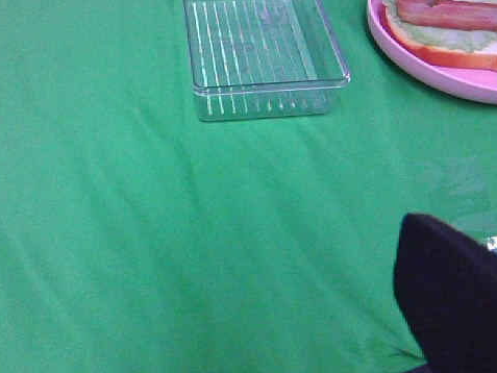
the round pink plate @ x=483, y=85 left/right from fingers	right by 26.1 cm
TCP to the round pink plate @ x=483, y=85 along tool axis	32.6 cm
